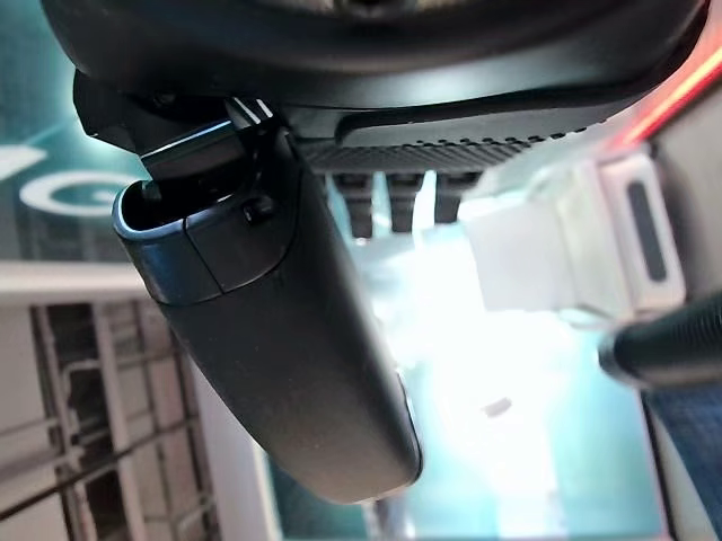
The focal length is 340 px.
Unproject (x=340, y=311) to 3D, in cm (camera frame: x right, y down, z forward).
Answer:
(-0.4, 0.6, 6.3)

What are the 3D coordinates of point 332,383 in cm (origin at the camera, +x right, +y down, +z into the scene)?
(-0.5, 2.0, 6.6)

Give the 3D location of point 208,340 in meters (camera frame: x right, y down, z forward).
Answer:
(-0.027, 0.011, 0.060)

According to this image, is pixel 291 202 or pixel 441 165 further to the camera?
pixel 441 165

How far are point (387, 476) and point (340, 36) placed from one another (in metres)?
0.084

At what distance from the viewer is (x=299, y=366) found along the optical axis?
0.207ft

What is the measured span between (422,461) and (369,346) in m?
0.040

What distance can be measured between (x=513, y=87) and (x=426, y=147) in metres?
0.021

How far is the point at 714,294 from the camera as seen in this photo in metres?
0.158

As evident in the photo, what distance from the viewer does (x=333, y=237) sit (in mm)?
65

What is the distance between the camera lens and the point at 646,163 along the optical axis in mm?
1229

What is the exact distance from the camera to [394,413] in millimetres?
75

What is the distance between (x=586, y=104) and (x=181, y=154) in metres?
0.064

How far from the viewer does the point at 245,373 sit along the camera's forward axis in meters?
0.063

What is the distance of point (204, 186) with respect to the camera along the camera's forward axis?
56mm

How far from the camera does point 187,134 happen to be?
53mm

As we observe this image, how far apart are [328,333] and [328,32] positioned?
0.046 m

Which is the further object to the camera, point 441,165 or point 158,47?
point 441,165

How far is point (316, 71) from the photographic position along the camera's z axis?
0.155 ft

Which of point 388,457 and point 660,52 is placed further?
point 388,457
